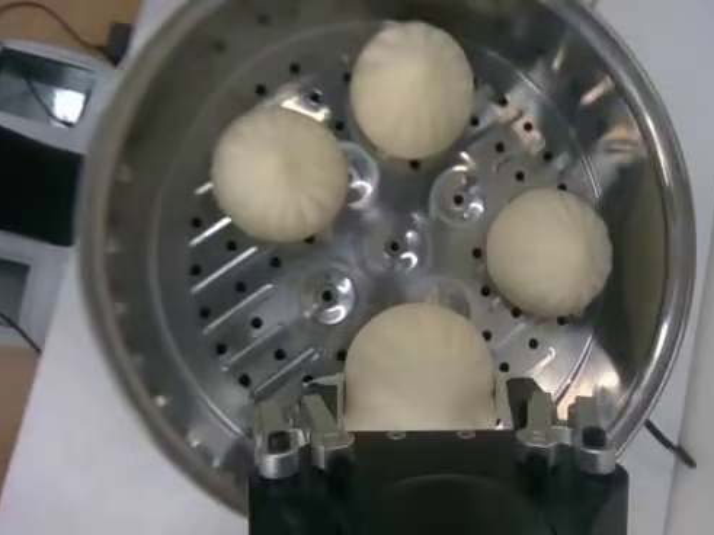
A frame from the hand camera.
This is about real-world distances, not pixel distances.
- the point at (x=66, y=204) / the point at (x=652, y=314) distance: 38.1 inches
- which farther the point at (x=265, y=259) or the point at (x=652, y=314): The point at (x=265, y=259)
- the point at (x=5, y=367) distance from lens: 44.1 inches
